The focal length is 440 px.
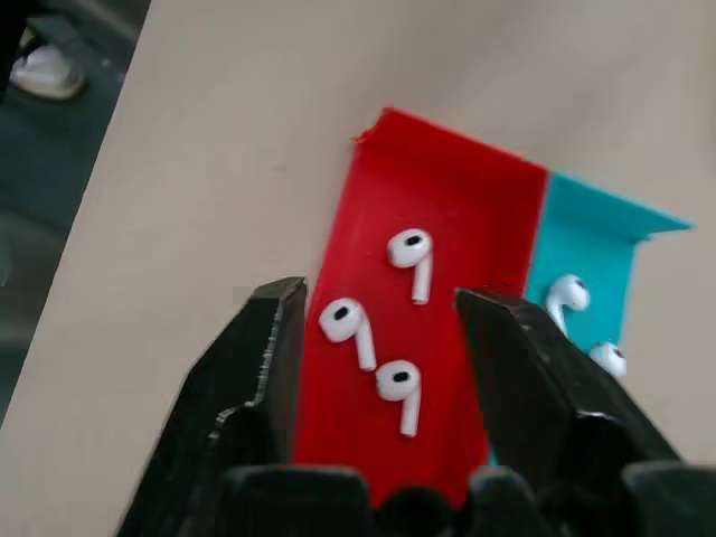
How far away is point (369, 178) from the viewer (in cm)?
20.0

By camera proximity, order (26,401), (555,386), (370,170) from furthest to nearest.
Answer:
1. (370,170)
2. (26,401)
3. (555,386)

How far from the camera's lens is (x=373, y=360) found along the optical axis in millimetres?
185

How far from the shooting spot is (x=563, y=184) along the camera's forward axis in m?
0.196

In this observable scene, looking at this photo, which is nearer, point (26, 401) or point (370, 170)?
point (26, 401)

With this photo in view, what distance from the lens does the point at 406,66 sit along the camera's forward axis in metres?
0.210

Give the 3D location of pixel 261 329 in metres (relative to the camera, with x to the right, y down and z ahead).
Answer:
(-0.015, 0.010, 0.072)

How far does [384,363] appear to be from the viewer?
0.189 m

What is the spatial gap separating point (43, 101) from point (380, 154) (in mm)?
968

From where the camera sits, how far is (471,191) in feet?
0.687

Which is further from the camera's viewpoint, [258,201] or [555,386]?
[258,201]

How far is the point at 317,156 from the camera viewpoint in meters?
0.195

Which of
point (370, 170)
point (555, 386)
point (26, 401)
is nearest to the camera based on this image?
point (555, 386)

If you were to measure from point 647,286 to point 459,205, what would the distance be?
4.26 inches

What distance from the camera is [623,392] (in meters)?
0.064

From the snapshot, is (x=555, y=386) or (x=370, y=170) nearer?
(x=555, y=386)

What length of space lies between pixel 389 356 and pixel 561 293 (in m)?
0.090

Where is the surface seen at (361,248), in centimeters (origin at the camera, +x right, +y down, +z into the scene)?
(0.4, -0.8, 19.5)

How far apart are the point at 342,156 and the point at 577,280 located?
127mm

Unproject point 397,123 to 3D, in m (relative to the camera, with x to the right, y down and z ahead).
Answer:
(0.018, -0.060, 0.184)

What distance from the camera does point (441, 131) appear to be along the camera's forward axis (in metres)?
0.180

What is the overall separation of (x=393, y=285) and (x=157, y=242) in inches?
3.95

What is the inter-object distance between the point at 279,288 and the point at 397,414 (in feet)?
0.388
